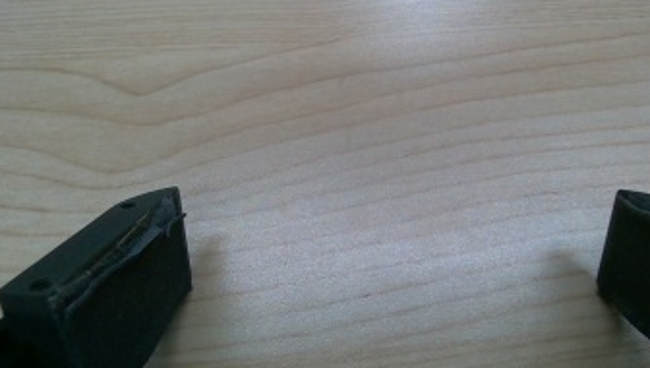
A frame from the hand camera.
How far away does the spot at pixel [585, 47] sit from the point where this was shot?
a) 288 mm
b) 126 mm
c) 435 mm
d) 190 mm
b)
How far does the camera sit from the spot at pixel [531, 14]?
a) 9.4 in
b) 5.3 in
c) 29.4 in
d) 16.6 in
b)
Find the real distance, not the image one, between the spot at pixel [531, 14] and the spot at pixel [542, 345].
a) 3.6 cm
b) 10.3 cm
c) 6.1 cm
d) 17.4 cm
b)
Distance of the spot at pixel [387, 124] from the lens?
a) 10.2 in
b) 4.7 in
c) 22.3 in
b)
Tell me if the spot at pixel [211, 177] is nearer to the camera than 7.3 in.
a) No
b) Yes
b)
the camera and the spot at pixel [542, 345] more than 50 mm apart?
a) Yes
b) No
a)
